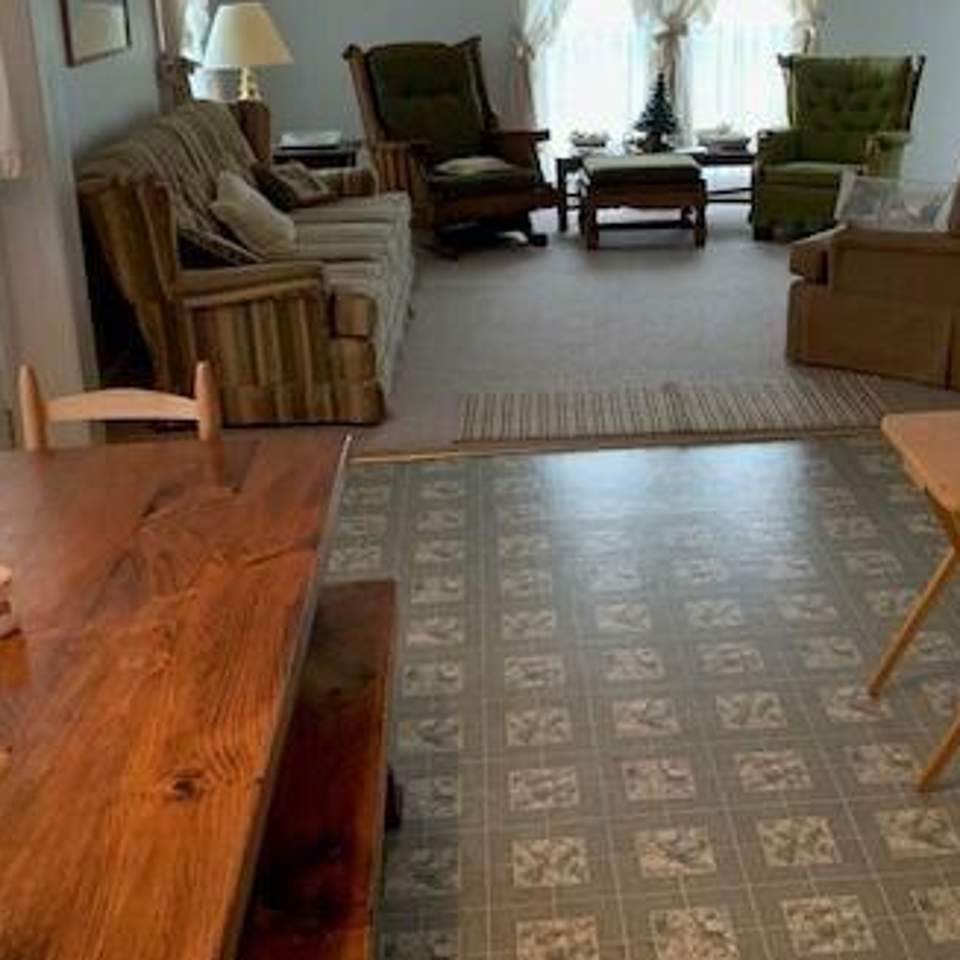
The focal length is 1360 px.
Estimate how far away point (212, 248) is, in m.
4.79
